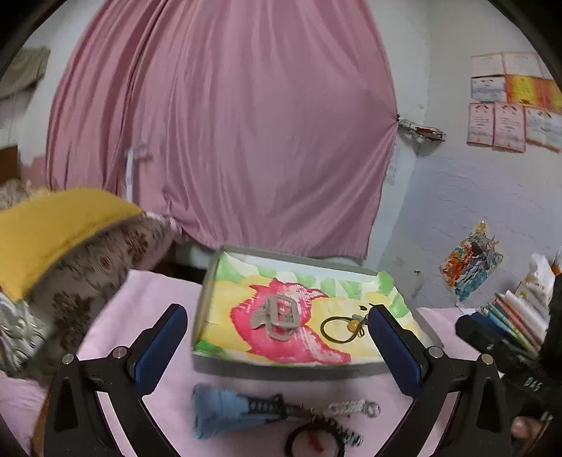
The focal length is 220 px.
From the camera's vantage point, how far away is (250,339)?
0.24 meters

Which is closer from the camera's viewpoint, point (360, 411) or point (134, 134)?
point (360, 411)

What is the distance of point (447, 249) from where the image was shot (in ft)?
2.90

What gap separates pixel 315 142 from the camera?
108.4 cm

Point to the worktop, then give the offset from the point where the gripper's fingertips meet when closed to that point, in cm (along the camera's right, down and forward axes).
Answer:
[151,295], offset (-17.5, 3.6, 12.7)

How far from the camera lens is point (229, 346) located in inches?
8.42

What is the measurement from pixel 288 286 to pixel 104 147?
1433 millimetres

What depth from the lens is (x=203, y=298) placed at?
0.25m

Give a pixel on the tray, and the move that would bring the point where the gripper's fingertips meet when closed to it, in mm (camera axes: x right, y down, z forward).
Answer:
[281, 369], offset (4, 84, 50)

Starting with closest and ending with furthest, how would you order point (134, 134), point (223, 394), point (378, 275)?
point (223, 394) → point (378, 275) → point (134, 134)

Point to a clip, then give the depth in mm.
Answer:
[278,318], 244 mm

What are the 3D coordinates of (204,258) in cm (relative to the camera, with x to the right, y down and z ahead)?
(-46.7, 8.7, 133.2)

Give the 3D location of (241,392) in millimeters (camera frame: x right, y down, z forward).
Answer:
(-36, 144, 173)

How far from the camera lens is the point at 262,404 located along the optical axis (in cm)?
13.4

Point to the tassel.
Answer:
[225, 410]

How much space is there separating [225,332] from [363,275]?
12.78 inches

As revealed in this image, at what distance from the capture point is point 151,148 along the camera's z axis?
1022 millimetres

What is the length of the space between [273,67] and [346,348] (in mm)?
1281

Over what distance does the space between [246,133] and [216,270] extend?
968 millimetres

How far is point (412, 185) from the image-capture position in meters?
1.21
